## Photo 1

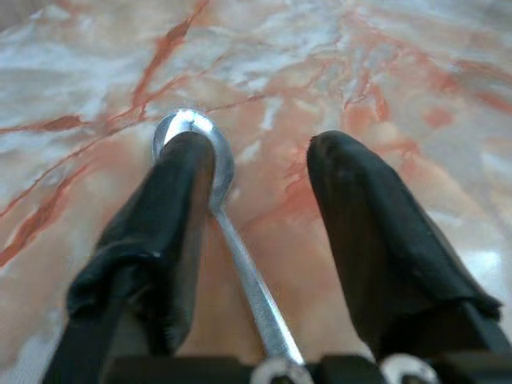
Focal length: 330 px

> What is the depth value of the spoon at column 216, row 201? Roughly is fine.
16 centimeters
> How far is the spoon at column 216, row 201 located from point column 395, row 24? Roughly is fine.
30 centimeters
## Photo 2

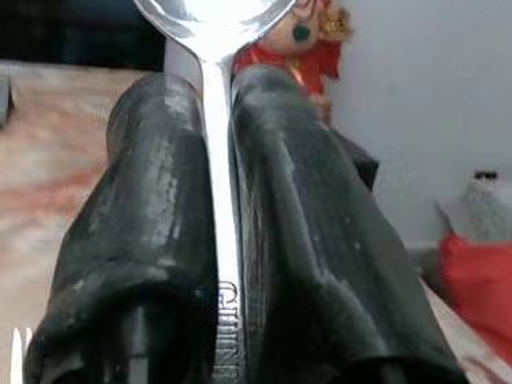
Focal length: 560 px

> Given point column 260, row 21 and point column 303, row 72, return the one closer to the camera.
point column 260, row 21
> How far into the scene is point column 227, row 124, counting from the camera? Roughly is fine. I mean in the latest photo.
10 centimeters
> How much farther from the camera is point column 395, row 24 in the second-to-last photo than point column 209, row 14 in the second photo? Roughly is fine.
22 centimeters
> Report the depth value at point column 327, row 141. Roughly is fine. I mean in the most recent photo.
8 centimeters
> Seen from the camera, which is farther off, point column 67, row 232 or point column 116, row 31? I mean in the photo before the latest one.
point column 116, row 31
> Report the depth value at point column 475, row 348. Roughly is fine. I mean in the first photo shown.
6 centimeters
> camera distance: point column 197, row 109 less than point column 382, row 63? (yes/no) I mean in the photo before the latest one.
yes
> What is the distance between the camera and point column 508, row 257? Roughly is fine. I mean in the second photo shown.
89 centimeters
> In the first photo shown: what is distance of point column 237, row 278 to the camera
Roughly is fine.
14 centimeters
